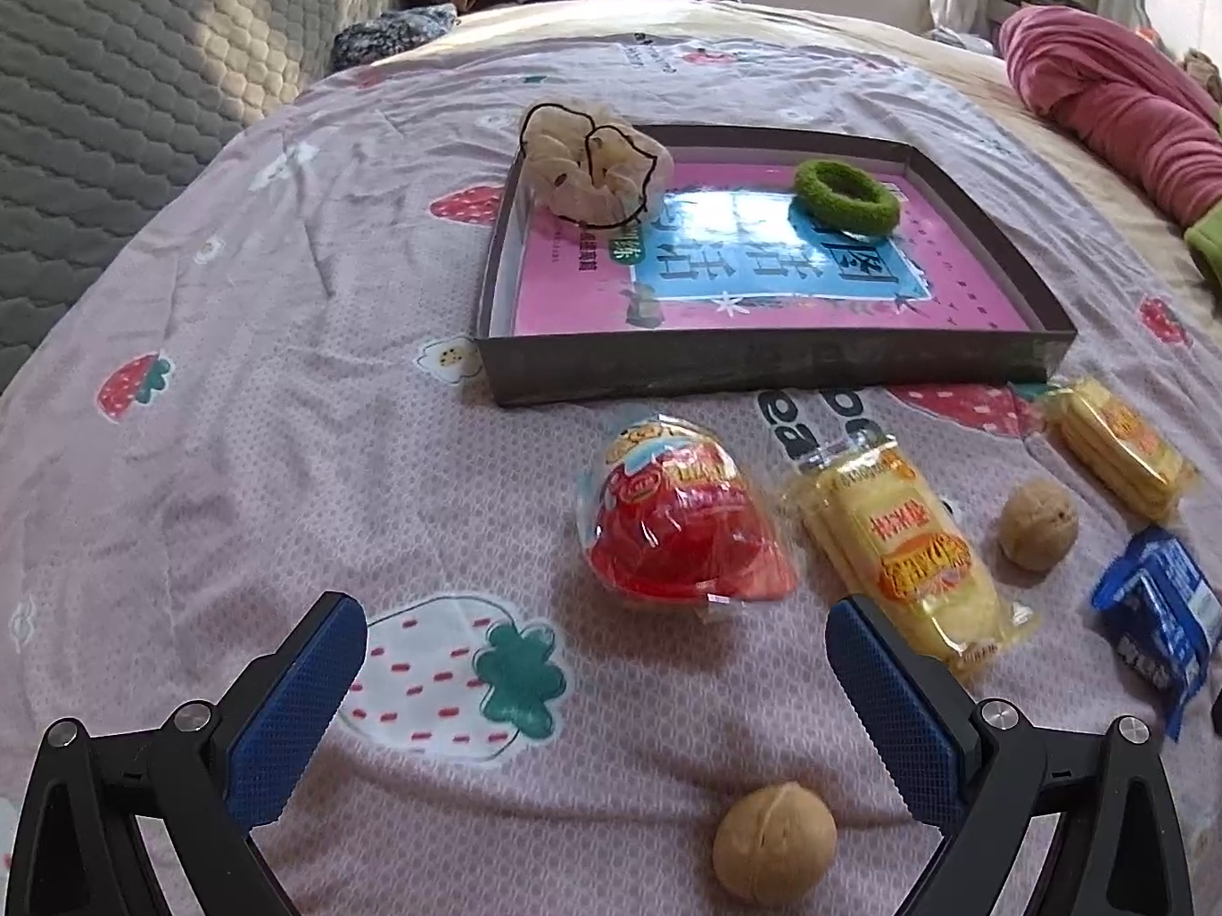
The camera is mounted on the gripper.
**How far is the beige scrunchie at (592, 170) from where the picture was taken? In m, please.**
0.297 m from the camera.

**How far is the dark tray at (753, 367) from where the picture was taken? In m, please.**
0.222 m from the camera.

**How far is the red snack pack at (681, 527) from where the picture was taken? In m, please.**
0.132 m from the camera.

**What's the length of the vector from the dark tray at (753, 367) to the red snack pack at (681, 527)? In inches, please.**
Best guess: 4.4 in.

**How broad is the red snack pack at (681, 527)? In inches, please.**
Best guess: 1.8 in.

